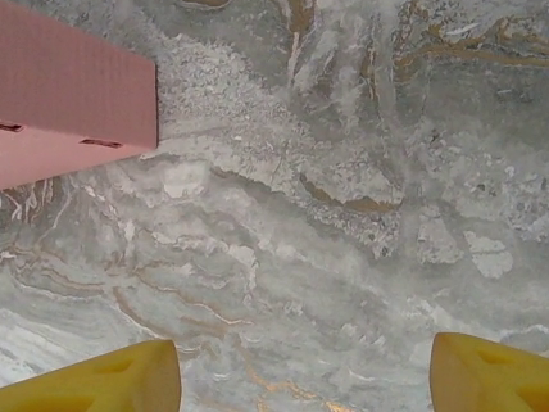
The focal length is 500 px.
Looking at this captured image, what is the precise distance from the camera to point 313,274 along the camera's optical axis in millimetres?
187

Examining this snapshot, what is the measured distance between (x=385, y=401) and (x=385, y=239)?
0.05 metres

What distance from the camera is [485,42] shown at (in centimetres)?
16.0

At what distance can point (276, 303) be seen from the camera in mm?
193

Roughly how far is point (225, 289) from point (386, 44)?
0.11m

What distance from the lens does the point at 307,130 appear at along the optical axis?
190 millimetres

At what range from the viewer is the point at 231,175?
0.21 metres

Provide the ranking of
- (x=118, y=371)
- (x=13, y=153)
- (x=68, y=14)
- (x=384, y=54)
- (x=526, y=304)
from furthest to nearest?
1. (x=68, y=14)
2. (x=13, y=153)
3. (x=384, y=54)
4. (x=526, y=304)
5. (x=118, y=371)

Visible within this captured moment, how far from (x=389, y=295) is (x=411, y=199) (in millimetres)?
34

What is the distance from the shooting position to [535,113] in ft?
0.50

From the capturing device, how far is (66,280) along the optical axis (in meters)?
0.25

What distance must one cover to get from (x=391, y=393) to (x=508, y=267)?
0.189ft

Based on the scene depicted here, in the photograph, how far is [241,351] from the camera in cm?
20.0

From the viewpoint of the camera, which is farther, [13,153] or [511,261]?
[13,153]

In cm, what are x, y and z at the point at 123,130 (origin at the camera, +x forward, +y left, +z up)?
(20.6, 6.2, 3.1)

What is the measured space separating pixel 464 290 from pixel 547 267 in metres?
0.03

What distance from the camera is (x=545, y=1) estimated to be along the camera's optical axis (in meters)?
0.15

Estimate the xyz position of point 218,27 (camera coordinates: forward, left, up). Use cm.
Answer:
(21.2, 2.4, 7.7)

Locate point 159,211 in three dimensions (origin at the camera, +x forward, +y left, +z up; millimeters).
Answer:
(222, 50, -2)

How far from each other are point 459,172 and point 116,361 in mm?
122

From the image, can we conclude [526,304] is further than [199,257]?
No

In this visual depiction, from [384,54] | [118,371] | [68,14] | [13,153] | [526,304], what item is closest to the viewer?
[118,371]

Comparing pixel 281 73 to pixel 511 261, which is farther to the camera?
pixel 281 73
